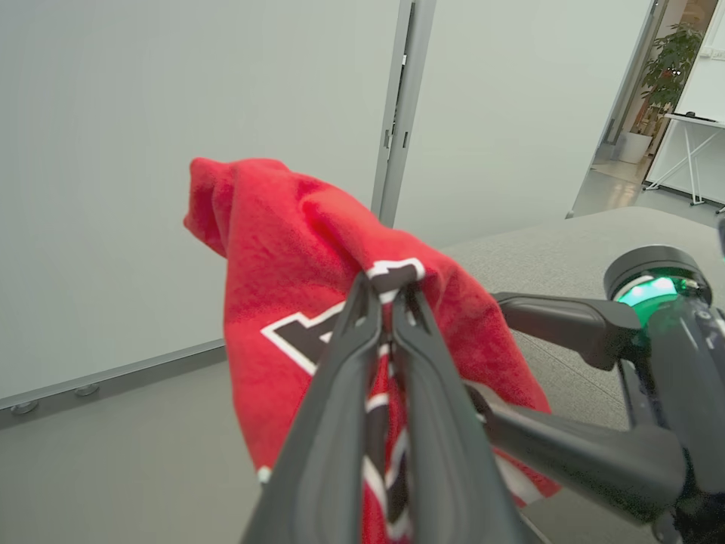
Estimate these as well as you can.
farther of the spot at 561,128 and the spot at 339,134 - The spot at 561,128
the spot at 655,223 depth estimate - 910 millimetres
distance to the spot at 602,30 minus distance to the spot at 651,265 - 834 millimetres
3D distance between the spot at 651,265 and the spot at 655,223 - 988 millimetres
